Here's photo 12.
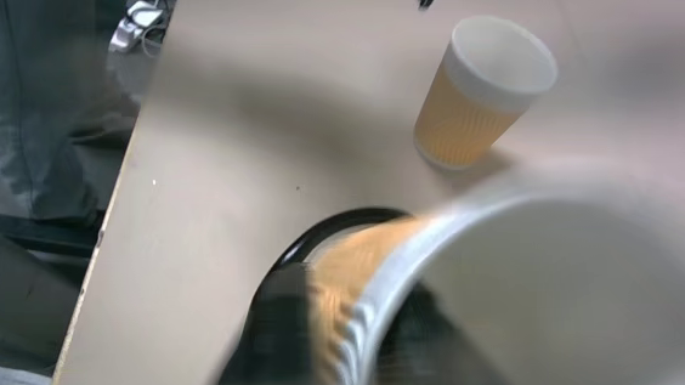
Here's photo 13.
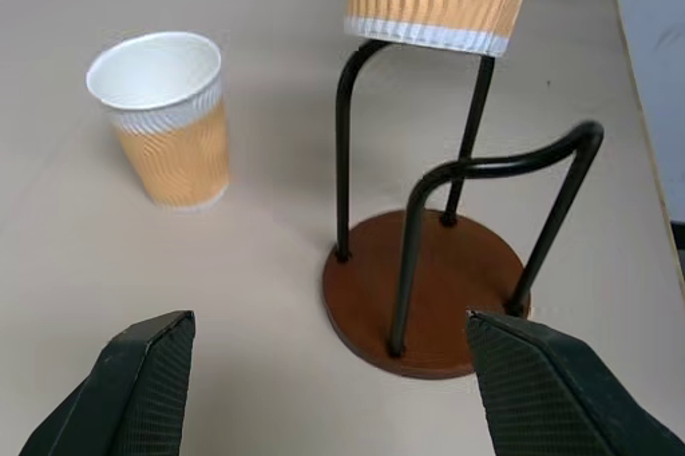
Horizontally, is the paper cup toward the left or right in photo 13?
left
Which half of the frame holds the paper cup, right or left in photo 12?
right
